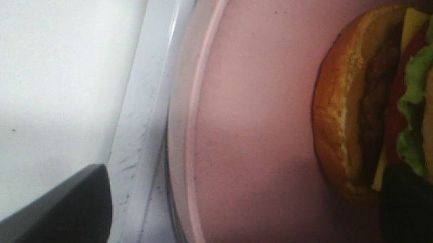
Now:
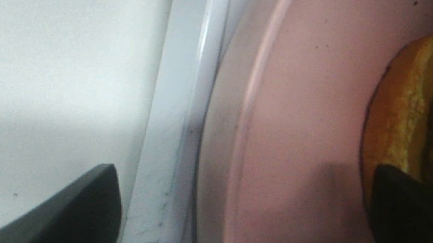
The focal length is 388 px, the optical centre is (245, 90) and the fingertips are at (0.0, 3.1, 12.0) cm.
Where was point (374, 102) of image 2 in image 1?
[324, 63]
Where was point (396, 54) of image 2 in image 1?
[346, 25]
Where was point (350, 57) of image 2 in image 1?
[306, 24]
